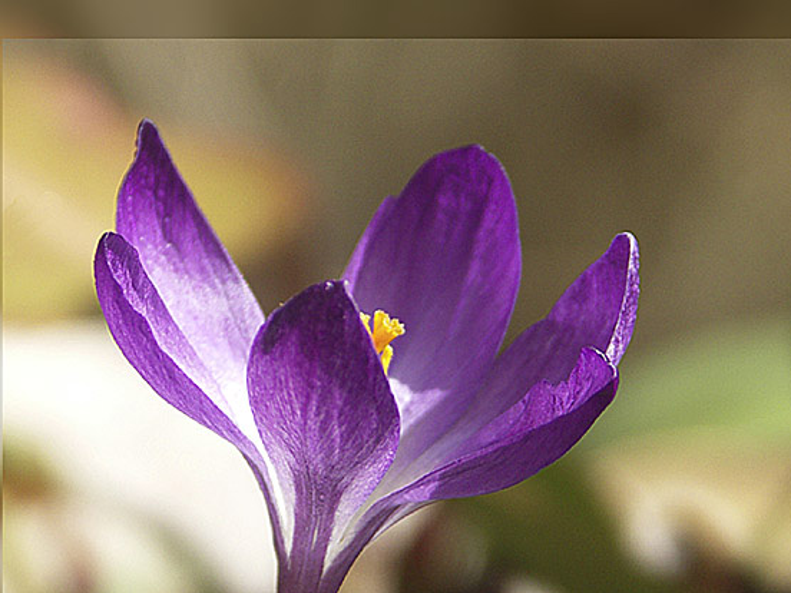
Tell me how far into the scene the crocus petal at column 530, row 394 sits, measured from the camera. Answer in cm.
Around 15.1 centimetres.
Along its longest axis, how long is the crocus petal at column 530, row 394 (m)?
Roughly 0.034 metres.
